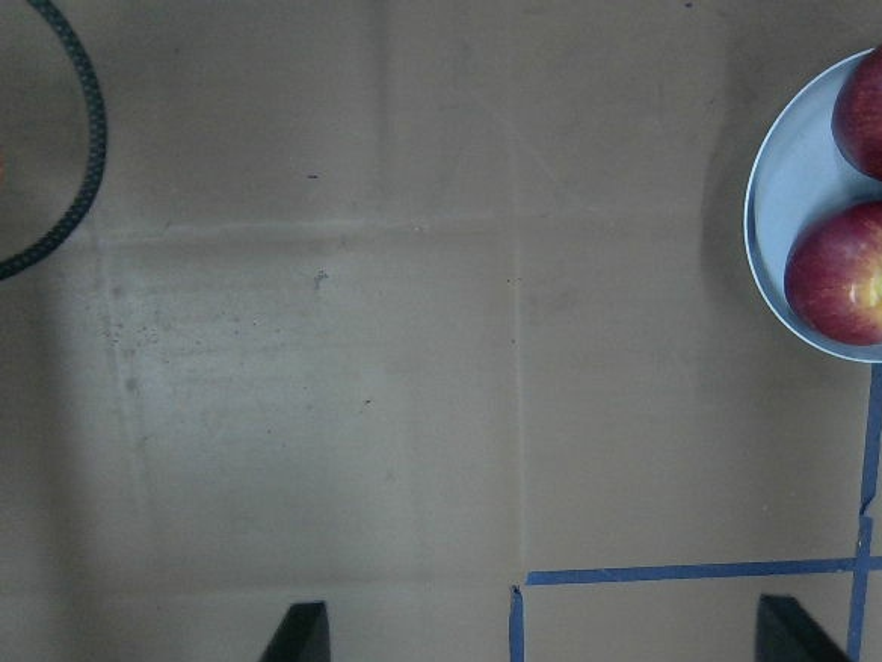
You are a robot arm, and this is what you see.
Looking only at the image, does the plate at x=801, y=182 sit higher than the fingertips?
yes

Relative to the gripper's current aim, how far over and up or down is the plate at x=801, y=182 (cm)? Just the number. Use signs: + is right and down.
(+17.4, -13.9)

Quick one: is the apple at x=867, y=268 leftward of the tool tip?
no

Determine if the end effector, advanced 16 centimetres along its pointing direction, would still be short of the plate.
yes

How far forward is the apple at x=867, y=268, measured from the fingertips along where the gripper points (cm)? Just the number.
21.7

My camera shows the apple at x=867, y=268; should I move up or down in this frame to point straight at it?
up

